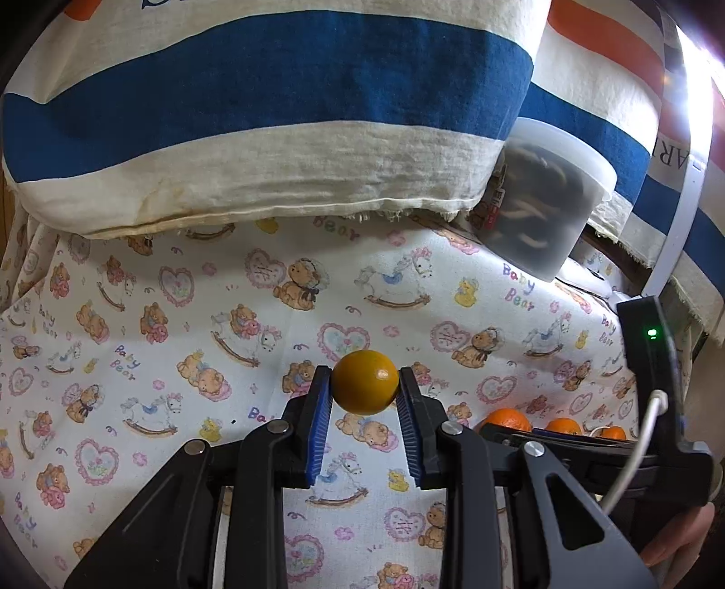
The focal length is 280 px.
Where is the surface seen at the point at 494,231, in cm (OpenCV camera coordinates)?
(10.1, -5.4, 18.8)

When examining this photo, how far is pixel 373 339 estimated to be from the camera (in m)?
0.190

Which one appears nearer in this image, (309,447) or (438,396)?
(309,447)

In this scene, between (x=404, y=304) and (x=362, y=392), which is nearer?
(x=362, y=392)

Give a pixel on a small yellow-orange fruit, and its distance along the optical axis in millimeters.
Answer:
(364, 382), 104 millimeters

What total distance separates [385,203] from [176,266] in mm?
150

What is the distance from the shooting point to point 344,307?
18.0 cm

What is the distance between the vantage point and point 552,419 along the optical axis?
0.223 m

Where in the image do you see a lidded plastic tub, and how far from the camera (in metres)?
(541, 199), 0.154 metres

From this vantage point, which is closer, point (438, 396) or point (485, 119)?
point (485, 119)

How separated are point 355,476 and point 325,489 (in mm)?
24

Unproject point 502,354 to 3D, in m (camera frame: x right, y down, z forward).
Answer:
(0.108, 0.039, 0.190)

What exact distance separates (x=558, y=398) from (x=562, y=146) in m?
0.224

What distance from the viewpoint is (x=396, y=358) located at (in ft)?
0.645

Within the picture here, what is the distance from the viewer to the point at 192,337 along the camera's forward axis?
7.28 inches

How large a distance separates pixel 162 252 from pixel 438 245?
19.0 centimetres

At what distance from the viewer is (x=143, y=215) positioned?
0.332 feet

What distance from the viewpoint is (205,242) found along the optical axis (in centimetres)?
16.2

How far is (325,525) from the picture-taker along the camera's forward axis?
0.124 metres
